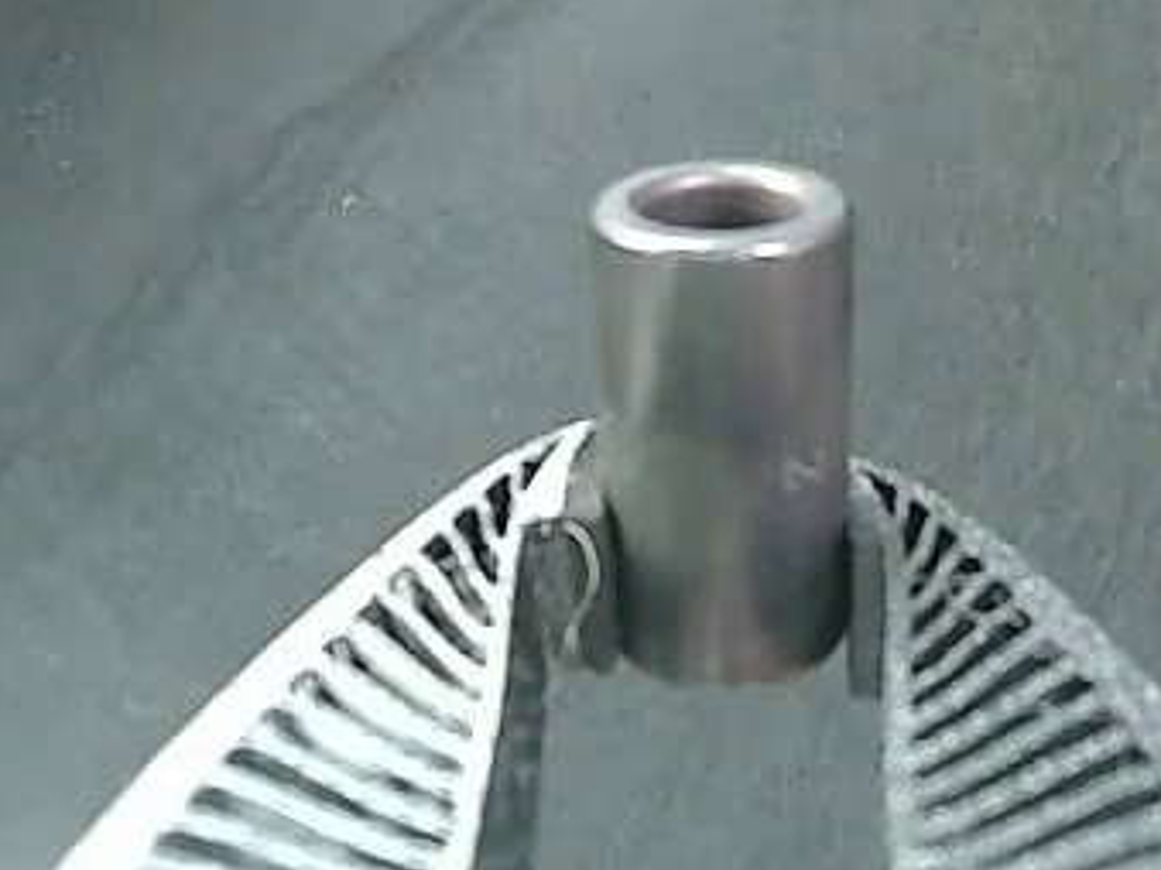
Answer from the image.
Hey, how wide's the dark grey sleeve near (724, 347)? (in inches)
0.7

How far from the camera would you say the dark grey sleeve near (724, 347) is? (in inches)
4.5

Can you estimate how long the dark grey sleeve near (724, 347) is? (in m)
0.041

